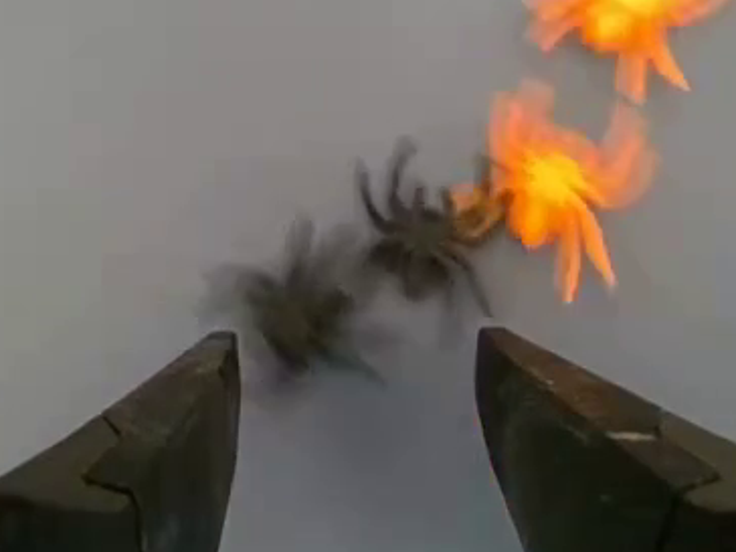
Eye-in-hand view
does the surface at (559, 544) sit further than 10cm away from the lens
No.

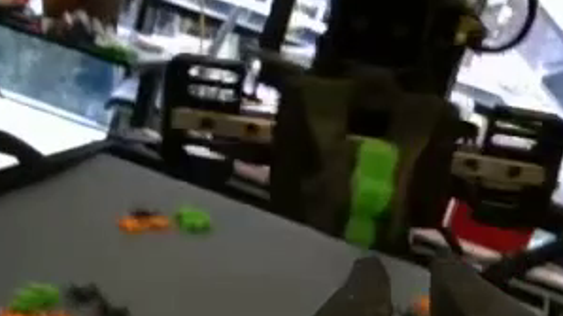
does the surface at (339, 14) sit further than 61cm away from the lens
No.

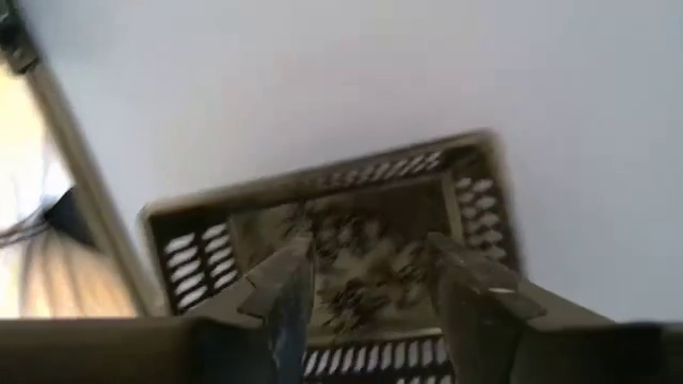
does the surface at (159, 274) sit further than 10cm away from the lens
Yes.

